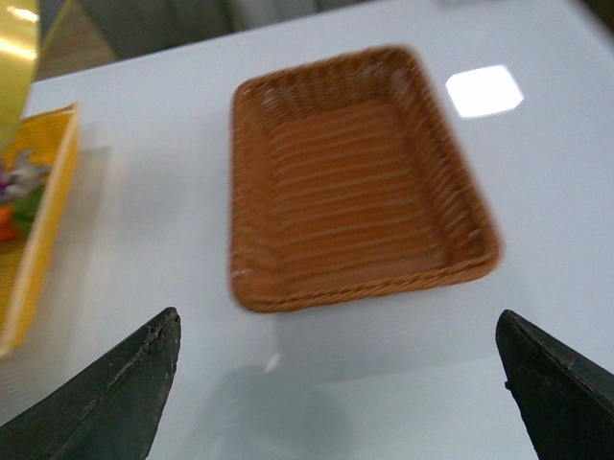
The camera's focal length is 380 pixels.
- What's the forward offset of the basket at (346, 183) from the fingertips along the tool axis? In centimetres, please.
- 35.5 cm
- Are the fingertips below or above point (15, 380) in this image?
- above
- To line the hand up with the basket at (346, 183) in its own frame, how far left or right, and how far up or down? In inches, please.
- right 1.5 in; down 4.3 in
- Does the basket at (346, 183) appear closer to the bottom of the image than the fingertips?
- no
